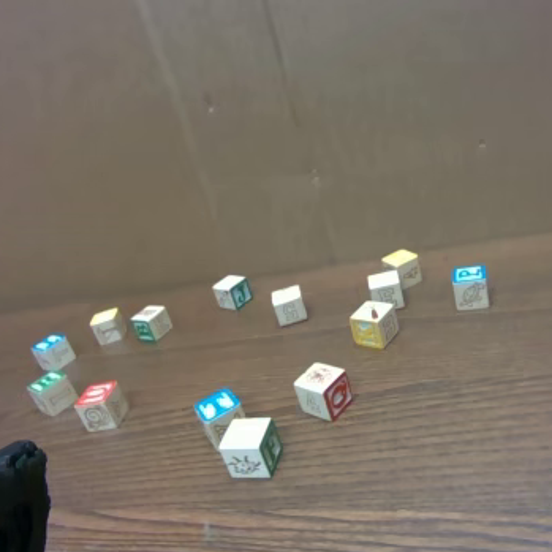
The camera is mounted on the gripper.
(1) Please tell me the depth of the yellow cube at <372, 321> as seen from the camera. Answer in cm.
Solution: 44.9
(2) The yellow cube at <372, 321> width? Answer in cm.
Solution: 4.1
